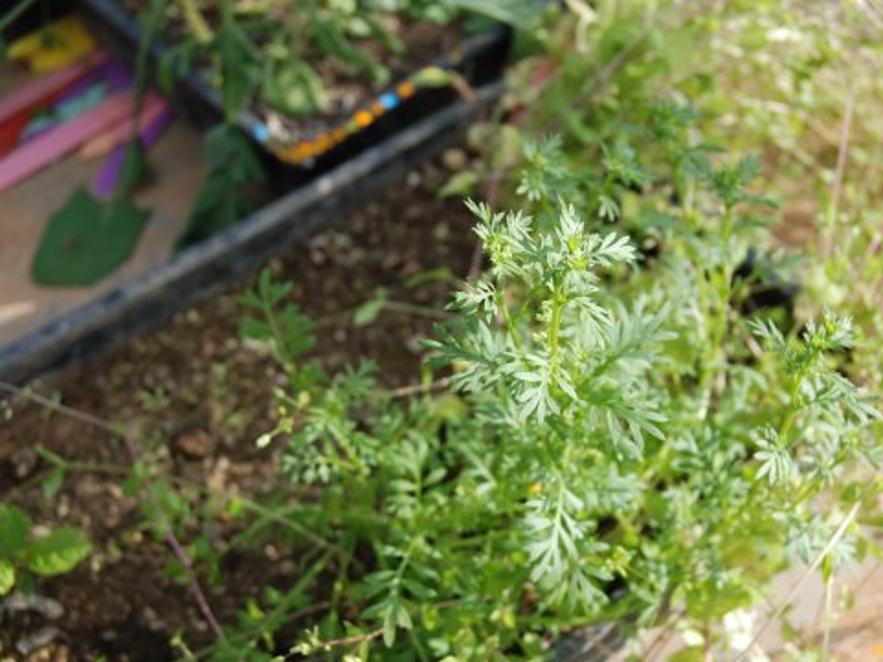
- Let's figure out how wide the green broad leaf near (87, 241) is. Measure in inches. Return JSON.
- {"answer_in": 1.8}
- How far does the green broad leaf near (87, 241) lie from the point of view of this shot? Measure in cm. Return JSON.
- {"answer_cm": 94.0}
